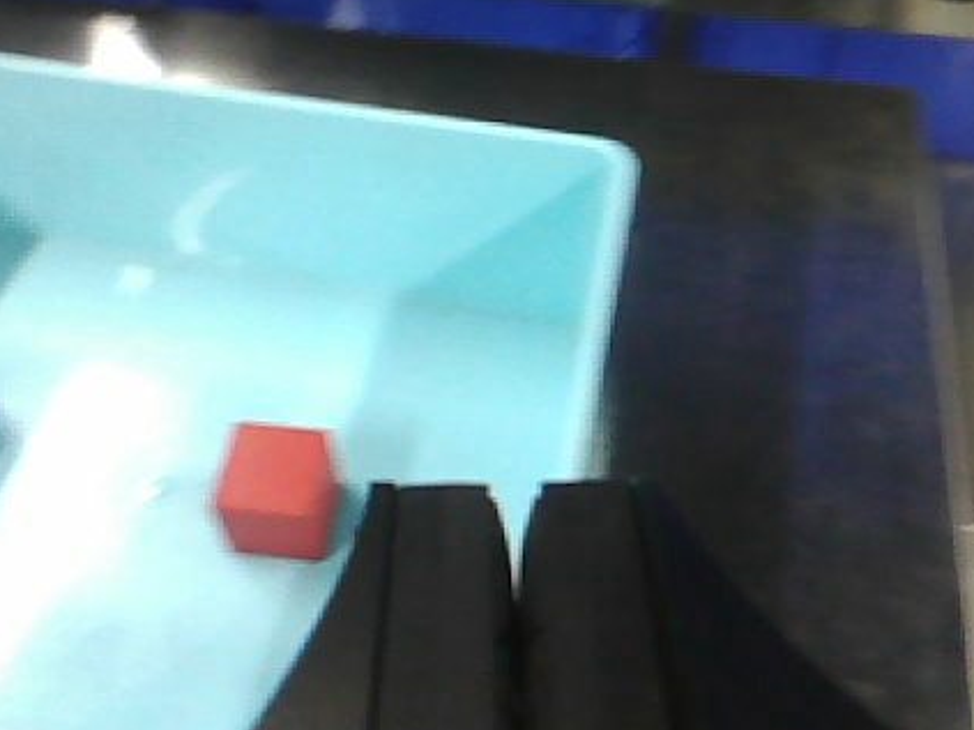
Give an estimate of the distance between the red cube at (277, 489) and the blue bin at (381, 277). 122 mm
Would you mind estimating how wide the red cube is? 40 mm
